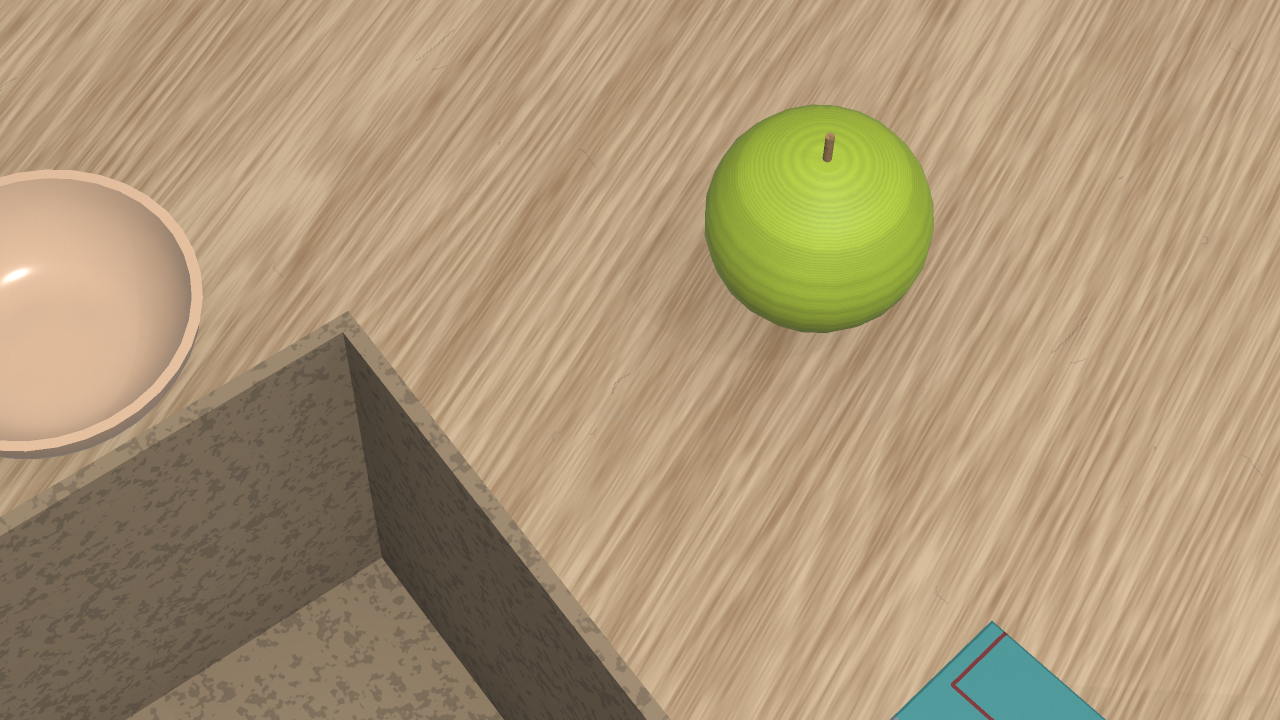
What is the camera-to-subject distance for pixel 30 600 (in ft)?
1.823

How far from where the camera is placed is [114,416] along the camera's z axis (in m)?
0.646

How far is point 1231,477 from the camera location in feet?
2.215

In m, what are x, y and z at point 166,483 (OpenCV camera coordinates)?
(-0.107, 0.028, 0.555)

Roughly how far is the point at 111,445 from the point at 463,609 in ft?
0.428

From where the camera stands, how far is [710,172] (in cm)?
72.4

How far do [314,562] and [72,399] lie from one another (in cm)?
9.5

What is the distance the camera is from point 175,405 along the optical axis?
2.236ft

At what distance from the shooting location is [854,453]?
677 mm

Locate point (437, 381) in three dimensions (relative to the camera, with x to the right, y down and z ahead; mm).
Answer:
(-57, 6, 687)

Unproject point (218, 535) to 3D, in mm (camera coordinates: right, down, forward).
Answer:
(-101, 42, 589)

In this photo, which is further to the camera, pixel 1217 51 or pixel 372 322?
pixel 1217 51

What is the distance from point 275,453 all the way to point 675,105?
21.1cm

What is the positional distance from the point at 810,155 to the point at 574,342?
3.52 inches

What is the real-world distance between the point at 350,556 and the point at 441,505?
0.286 feet

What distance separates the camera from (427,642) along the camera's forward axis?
643mm

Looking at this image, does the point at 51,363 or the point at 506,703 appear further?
the point at 51,363

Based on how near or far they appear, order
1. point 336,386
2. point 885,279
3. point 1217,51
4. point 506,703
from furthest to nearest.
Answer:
point 1217,51 → point 885,279 → point 506,703 → point 336,386

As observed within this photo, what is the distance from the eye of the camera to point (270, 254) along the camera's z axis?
27.84 inches

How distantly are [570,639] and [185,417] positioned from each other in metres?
0.099

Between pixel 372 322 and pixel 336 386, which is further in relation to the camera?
pixel 372 322

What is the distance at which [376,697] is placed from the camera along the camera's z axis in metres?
0.635

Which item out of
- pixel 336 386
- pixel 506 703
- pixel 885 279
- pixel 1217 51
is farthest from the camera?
pixel 1217 51
